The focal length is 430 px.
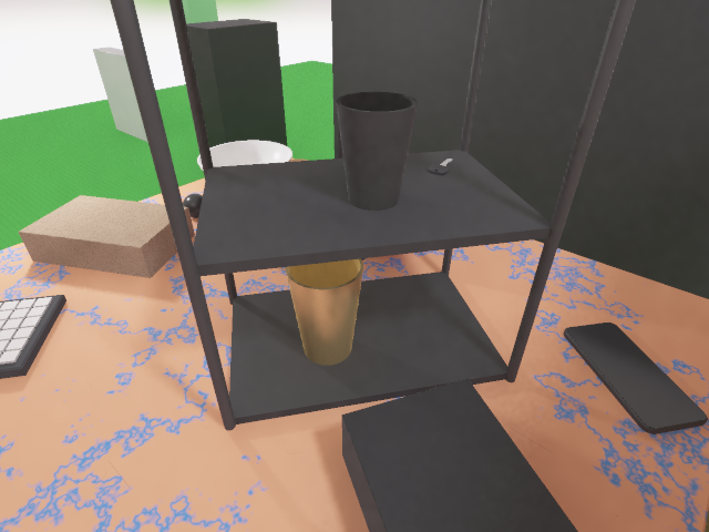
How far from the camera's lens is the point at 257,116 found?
248.6 cm

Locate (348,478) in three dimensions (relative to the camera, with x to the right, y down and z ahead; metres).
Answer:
(-0.005, 0.185, 0.379)

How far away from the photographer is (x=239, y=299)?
56.6 centimetres

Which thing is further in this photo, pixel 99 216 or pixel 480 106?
pixel 480 106

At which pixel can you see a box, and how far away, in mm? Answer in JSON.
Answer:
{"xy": [104, 236], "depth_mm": 613}

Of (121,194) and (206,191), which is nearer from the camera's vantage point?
(206,191)

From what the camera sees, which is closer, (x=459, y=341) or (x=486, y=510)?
(x=486, y=510)

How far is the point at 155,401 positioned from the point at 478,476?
1.051 feet

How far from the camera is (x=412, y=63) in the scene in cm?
95.3

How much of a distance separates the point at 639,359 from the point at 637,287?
163 millimetres

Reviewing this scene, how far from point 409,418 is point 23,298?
20.38 inches

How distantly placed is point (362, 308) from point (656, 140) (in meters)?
0.590

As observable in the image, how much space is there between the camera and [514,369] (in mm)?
456

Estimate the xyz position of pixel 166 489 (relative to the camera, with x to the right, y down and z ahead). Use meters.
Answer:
(-0.160, 0.190, 0.370)

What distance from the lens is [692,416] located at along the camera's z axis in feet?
1.392

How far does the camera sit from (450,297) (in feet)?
1.876

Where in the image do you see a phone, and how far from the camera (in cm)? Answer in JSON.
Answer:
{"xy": [635, 379], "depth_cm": 46.1}

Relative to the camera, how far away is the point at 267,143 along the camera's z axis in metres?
0.745

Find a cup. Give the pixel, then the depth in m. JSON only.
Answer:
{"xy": [326, 307], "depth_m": 0.415}

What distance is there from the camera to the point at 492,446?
1.111ft
